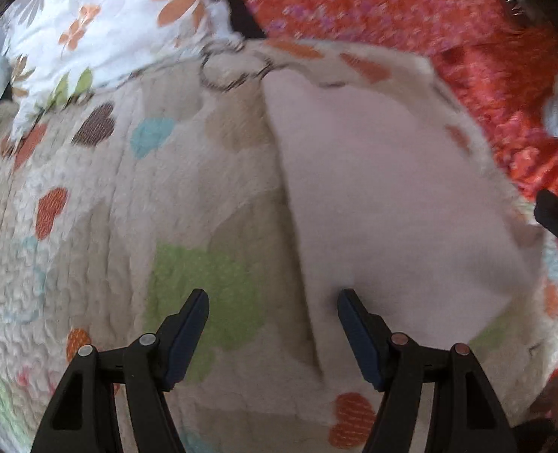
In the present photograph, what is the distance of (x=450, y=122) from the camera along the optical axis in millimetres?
266

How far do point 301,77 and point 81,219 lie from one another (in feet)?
0.777

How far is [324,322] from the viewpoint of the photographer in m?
0.122

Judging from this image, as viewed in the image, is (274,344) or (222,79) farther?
(222,79)

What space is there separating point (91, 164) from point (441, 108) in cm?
48.5

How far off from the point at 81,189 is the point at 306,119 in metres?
0.215

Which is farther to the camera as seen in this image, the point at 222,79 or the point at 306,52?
the point at 306,52

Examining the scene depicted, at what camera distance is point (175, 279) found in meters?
0.138

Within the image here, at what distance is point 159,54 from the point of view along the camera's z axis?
22.7 centimetres

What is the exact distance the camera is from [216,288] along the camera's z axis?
0.138m

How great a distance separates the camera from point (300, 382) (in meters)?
0.118

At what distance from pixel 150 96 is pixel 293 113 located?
186mm

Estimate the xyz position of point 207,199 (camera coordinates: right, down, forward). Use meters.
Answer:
(-0.052, -0.020, 0.164)

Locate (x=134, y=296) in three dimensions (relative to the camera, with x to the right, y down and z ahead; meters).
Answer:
(-0.098, 0.047, 0.130)

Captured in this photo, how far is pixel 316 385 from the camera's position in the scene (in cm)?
11.7

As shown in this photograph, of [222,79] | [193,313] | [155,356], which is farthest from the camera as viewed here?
[222,79]

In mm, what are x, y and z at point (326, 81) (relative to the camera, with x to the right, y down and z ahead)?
(60, -180, 244)

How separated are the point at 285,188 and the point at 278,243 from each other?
0.044 m

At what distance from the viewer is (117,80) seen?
22.0cm

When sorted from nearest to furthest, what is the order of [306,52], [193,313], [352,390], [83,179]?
[193,313], [352,390], [83,179], [306,52]

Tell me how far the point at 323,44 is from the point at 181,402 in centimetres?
49.5

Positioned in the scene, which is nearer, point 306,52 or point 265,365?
point 265,365

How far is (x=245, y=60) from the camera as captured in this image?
0.251 m
